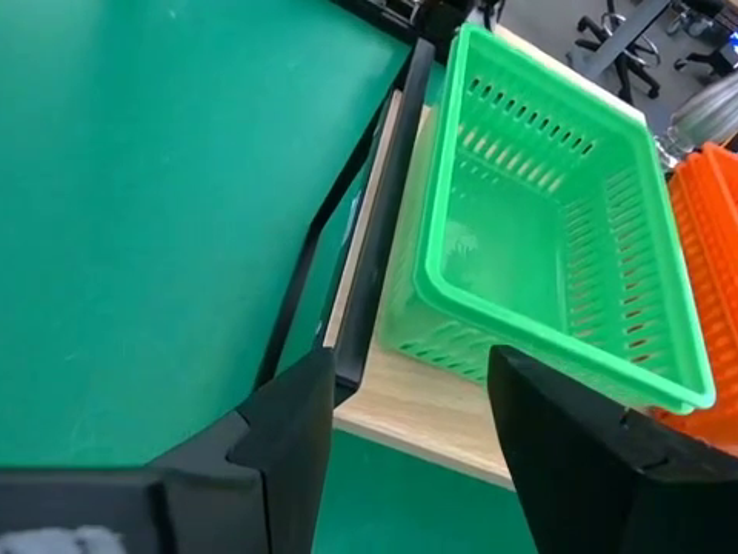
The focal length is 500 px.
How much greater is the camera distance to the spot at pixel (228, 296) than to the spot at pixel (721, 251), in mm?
119 millimeters
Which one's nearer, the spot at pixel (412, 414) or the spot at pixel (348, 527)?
The spot at pixel (412, 414)
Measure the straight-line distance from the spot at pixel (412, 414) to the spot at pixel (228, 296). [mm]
194 millimeters
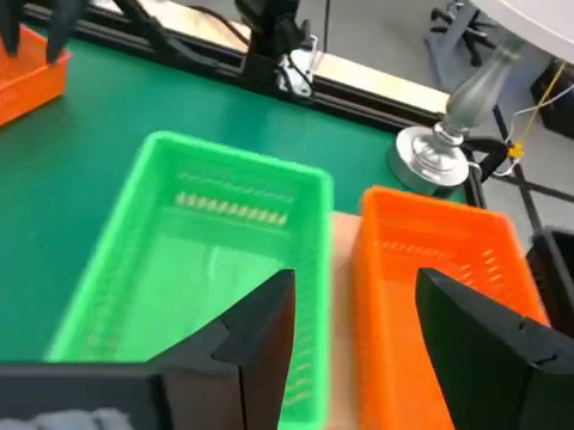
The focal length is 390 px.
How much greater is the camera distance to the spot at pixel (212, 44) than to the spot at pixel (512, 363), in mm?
572 millimeters
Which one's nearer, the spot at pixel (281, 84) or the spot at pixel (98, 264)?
The spot at pixel (98, 264)
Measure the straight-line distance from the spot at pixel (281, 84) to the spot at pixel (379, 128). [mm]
178 millimeters
